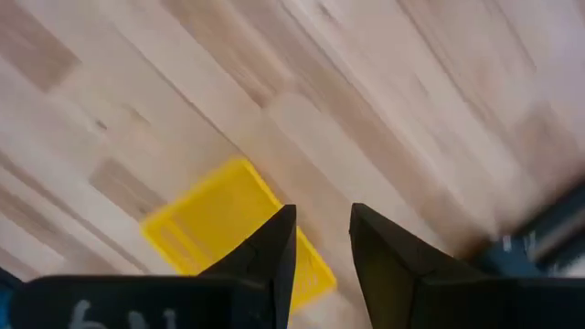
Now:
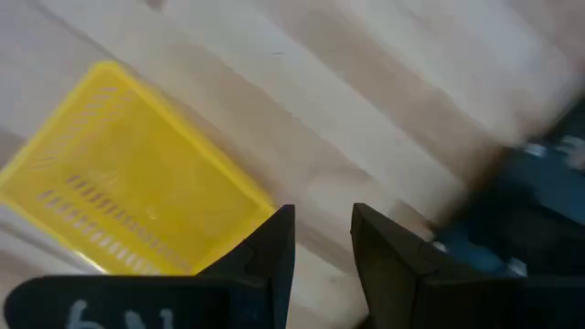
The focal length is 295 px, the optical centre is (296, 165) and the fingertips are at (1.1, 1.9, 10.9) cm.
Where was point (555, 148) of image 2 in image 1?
[520, 245]
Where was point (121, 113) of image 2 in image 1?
[227, 178]
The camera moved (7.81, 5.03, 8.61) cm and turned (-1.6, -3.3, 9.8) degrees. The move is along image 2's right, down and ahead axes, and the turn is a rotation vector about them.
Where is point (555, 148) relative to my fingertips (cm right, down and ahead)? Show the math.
In image 1: (520, 245)
Lens distortion: small
With the camera's turn undone = (520, 245) rotated by (1.6, 3.3, -9.8) degrees = (557, 198)
Shift in y = 198 - 148 = 50 px
Pixels from centre = 198 - 165 = 33 px
Depth = (focal length × move down - pixels from centre × move ahead) / shift = (295 × 5.03 - 33 × 8.61) / 50 = (1483.85 - 284.13) / 50 = 1199.72 / 50 = 24.0 cm
Right of the camera ≈ 21.4 cm
Down from the camera ≈ -1.4 cm
Offset = (right, down, depth) - fingertips = (21.4, -1.4, 24.0) - (1.1, 1.9, 10.9) = (20.3, -3.3, 13.1) cm
Between the fingers? no
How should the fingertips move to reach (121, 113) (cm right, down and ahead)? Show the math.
In image 1: (227, 178)
Lens distortion: small
With the camera's turn undone = (227, 178) rotated by (1.6, 3.3, -9.8) degrees = (247, 180)
Shift in x = 247 - 121 = 126 px
Pixels from centre = 247 - 296 = -49 px
Depth = (focal length × move right - pixels from centre × move ahead) / shift = (295 × 7.81 - (-49) × 8.61) / 126 = (2303.95 - (-421.89)) / 126 = 2725.84 / 126 = 21.6 cm
Right of the camera ≈ -13.0 cm
Down from the camera ≈ -3.9 cm
Offset = (right, down, depth) - fingertips = (-13.0, -3.9, 21.6) - (1.1, 1.9, 10.9) = (-14.1, -5.8, 10.7) cm
Between the fingers? no
